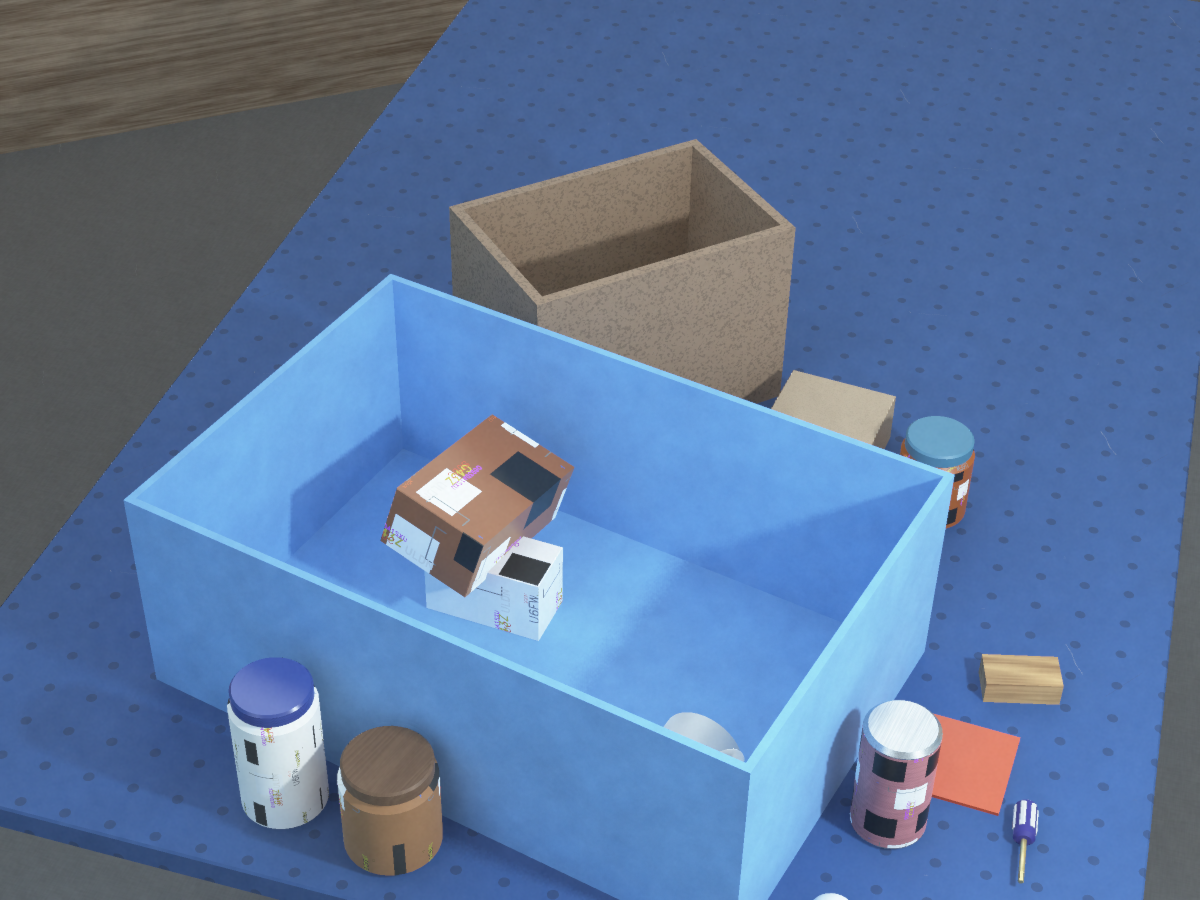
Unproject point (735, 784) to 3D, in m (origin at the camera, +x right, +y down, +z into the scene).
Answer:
(0.102, 0.251, 1.472)

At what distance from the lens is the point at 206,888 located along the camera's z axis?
2615 mm

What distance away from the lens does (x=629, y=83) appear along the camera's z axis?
2.702 m

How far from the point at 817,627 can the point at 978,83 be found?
111.9 cm

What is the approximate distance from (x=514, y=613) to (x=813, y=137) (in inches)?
39.56

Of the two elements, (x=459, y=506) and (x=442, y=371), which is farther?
(x=442, y=371)

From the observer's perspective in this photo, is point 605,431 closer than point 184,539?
No

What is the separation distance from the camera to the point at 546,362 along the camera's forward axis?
1897 mm

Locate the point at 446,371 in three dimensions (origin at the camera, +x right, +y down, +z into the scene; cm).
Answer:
(-15.5, -7.9, 197.8)

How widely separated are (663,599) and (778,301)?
36.9 centimetres

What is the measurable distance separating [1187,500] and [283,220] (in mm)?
1793

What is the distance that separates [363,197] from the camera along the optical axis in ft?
8.095

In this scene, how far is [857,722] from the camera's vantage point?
171.4 centimetres

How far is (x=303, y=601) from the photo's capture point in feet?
5.343

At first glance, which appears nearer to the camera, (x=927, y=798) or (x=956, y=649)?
(x=927, y=798)

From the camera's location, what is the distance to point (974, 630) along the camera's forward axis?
1.888 metres

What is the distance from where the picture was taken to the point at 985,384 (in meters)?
2.188
